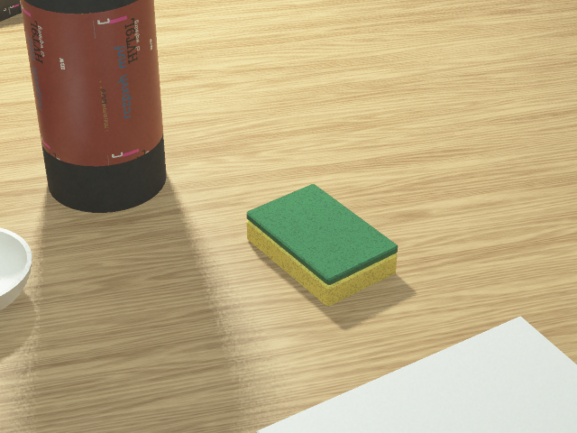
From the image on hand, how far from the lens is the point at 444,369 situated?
1.803ft

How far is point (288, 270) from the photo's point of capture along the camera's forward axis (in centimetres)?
71.7

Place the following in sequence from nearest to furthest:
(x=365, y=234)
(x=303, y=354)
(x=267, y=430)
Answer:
(x=267, y=430), (x=303, y=354), (x=365, y=234)

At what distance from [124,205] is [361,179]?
0.176 metres

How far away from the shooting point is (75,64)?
0.707 meters

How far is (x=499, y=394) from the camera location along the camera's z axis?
0.535 m

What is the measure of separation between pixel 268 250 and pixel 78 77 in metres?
0.169

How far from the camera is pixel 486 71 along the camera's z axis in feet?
3.123

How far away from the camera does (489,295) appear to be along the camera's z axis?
70.6cm

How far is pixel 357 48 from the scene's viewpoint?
986mm

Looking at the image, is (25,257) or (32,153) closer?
(25,257)

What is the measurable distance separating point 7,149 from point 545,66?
468 mm

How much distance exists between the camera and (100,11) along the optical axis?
0.688 m

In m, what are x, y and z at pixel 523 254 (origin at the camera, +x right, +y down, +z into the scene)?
(0.160, 0.026, 0.741)

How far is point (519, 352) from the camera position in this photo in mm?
560

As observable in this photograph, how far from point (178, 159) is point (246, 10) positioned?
268 millimetres

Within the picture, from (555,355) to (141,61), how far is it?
339 millimetres

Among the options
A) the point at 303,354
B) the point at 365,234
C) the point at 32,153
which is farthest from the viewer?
the point at 32,153

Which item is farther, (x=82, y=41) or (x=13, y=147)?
(x=13, y=147)

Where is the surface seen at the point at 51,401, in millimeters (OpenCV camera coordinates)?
(-137, 107, 626)

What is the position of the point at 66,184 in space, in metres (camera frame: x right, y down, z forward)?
(-0.158, -0.023, 0.770)

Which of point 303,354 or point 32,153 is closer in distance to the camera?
point 303,354

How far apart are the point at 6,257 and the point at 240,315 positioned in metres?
0.160
